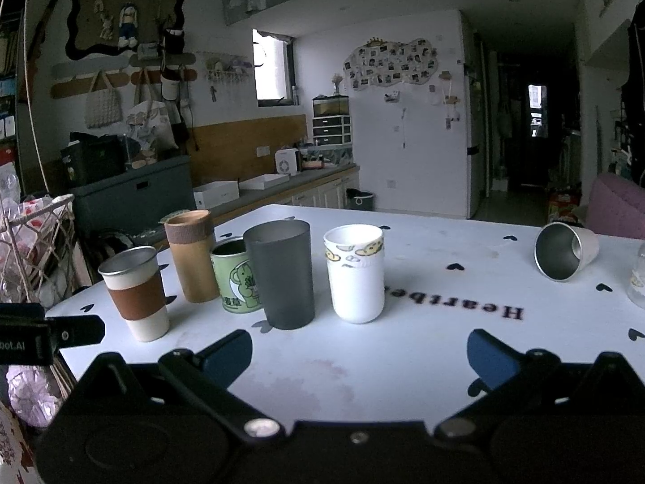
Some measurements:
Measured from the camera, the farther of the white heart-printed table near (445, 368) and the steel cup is the steel cup.
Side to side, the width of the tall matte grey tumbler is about 65 mm.
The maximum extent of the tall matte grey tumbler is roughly 130 mm.
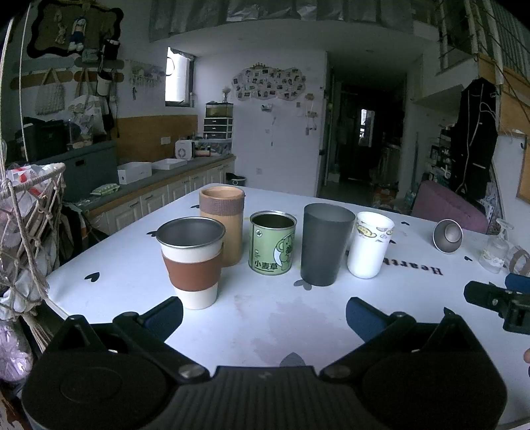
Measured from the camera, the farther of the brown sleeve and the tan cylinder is the tan cylinder.
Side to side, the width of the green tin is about 69 mm.
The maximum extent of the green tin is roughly 110 mm.
